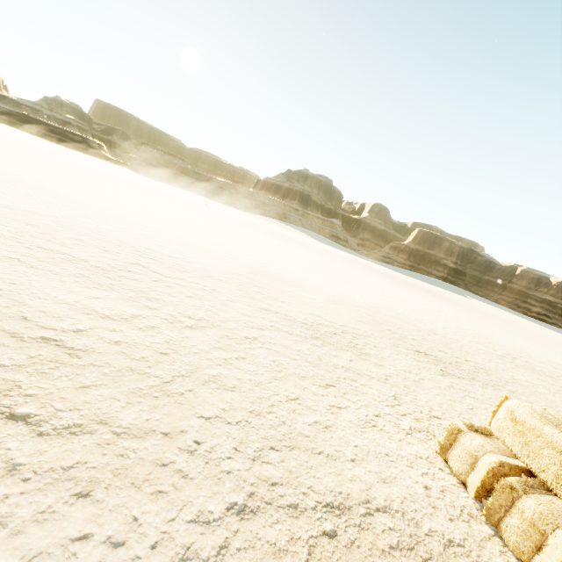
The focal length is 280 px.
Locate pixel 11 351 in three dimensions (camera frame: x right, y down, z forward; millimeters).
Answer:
(-2120, 557, 2213)

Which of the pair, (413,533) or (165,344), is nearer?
(413,533)

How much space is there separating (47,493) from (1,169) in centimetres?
1294

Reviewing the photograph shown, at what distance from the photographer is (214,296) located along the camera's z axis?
5.12 m

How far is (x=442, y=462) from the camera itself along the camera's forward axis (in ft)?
9.21

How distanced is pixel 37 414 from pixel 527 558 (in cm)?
346

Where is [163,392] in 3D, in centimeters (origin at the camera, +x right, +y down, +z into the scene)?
(-99, 94, 237)

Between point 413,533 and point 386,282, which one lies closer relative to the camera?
point 413,533

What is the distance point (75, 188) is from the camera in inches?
468

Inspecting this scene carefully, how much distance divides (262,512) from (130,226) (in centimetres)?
844

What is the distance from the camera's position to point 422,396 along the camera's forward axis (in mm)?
4156

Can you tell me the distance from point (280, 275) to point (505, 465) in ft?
24.7

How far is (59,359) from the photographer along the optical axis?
2311 mm

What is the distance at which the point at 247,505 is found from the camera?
1.72m

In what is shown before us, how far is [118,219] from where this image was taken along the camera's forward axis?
8.65 metres

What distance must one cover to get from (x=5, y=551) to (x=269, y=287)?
20.3 feet

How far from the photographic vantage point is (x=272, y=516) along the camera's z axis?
5.60 feet

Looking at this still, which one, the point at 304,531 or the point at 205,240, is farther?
the point at 205,240

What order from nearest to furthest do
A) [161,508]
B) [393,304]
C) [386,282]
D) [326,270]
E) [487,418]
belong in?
[161,508] → [487,418] → [393,304] → [326,270] → [386,282]

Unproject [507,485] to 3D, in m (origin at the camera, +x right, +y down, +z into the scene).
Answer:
(1.76, 1.59, 2.18)

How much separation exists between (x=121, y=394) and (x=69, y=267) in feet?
9.39

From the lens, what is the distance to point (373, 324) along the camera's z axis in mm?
7410

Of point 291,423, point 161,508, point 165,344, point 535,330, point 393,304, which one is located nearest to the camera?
point 161,508
